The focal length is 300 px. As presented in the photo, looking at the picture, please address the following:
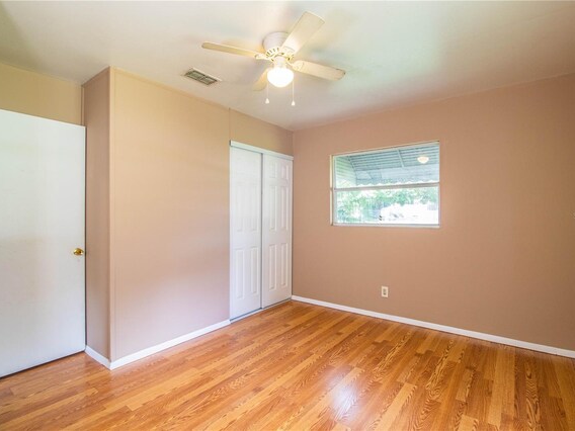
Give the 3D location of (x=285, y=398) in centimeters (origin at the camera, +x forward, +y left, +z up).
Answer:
(208, 1, -125)

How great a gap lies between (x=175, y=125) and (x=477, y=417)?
3.25 meters

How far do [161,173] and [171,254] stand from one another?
764mm

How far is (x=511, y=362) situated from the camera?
2.55 metres

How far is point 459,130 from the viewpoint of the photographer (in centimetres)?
312

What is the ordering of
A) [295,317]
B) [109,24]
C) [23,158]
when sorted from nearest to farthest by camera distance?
[109,24], [23,158], [295,317]

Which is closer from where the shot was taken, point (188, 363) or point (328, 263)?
point (188, 363)

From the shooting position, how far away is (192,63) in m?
2.40

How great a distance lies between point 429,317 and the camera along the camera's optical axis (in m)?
3.31

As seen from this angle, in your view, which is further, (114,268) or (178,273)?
(178,273)

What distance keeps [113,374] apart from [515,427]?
9.05ft

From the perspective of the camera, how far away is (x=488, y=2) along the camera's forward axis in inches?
67.7

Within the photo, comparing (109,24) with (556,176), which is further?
(556,176)

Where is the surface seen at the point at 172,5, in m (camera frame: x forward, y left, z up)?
(1.74, 0.66, 1.21)

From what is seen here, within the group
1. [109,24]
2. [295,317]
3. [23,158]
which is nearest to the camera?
[109,24]

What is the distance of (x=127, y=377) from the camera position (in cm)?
232

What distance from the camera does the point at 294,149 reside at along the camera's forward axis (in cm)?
439

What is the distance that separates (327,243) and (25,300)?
312 cm

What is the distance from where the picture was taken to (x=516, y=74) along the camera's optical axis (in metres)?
2.61

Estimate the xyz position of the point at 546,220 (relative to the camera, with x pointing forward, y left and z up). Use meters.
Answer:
(2.69, -2.28, -0.04)

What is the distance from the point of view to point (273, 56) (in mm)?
1997

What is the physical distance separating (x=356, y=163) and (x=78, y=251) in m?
3.16

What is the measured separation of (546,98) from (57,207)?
433 cm
